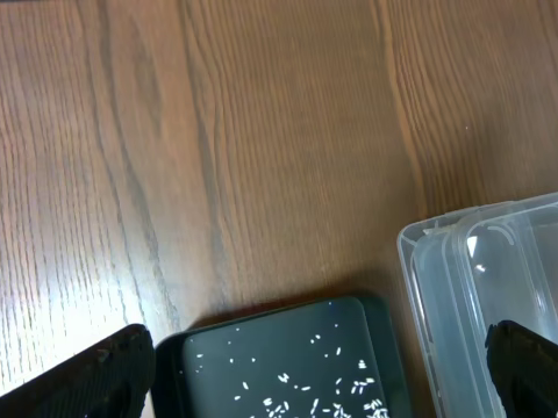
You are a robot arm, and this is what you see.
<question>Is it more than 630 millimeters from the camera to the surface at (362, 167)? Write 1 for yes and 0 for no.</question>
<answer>0</answer>
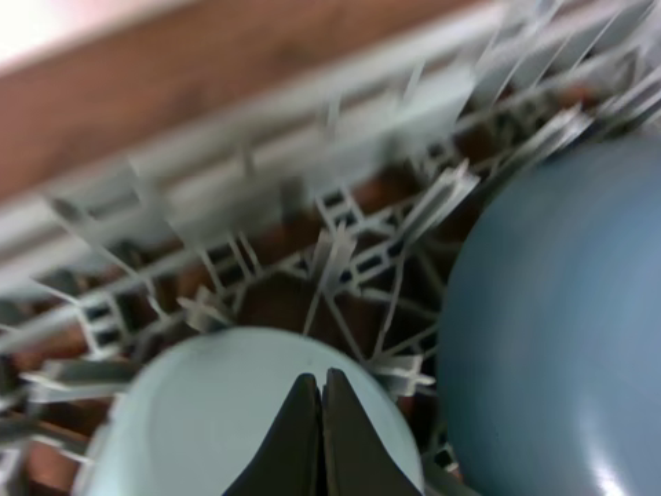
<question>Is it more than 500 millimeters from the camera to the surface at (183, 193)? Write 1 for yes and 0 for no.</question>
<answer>0</answer>
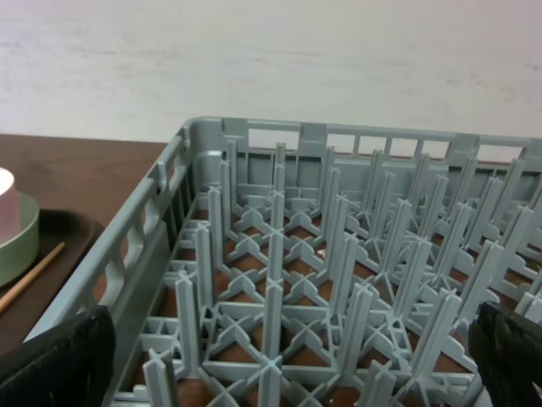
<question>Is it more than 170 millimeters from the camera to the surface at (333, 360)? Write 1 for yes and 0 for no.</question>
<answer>1</answer>
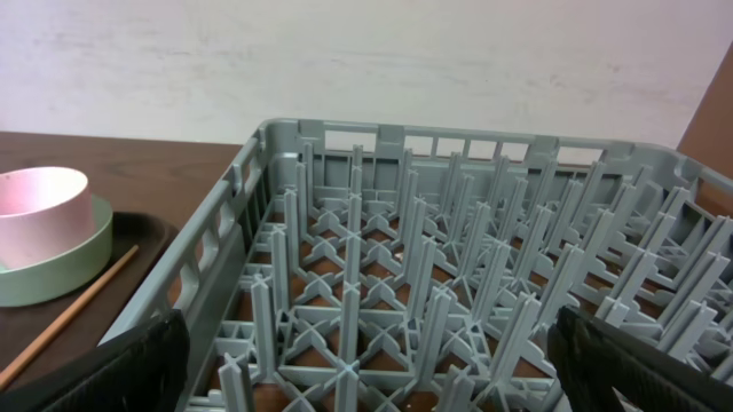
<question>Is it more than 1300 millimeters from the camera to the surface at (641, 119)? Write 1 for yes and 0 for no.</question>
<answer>0</answer>
